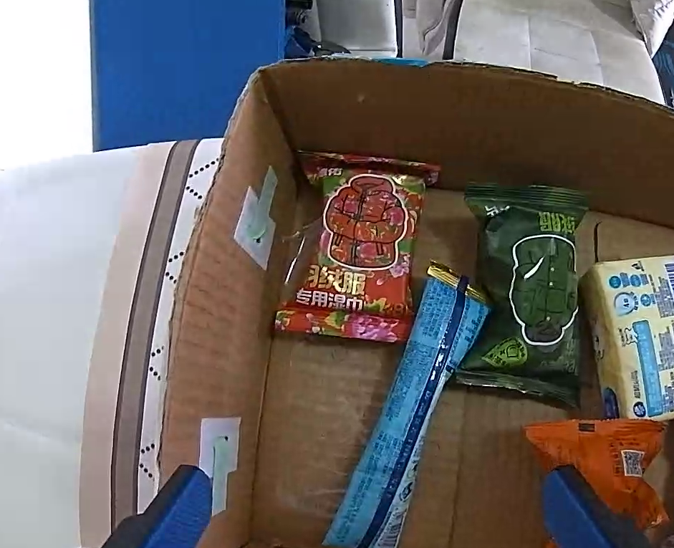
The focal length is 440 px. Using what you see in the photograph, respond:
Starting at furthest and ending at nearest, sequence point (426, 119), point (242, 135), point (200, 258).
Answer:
1. point (426, 119)
2. point (242, 135)
3. point (200, 258)

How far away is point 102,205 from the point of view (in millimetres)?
322

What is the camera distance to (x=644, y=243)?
244 mm

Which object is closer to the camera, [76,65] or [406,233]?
[406,233]

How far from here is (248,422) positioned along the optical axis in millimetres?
227

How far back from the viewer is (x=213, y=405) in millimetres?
189

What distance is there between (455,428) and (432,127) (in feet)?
0.544

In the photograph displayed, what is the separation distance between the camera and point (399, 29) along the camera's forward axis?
0.675 metres

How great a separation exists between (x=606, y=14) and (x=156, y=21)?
840mm

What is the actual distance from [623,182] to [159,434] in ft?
0.900

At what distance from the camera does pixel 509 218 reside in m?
0.222

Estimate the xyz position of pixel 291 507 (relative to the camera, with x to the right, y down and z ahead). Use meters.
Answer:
(-0.028, 0.132, 0.226)

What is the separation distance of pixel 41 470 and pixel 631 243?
463mm

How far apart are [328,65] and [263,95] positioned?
3.8 cm

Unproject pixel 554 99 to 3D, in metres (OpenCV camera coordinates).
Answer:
(0.101, -0.088, 0.181)

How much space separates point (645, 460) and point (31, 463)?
420mm

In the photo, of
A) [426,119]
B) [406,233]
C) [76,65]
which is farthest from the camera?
[76,65]

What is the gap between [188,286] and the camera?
6.66 inches

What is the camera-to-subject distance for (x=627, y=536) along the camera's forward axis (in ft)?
0.209

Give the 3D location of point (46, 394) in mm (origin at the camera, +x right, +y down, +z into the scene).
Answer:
(-231, 83, 282)

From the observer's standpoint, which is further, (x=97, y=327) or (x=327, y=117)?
(x=97, y=327)

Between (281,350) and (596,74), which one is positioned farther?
(596,74)

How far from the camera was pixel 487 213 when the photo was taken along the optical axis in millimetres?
225
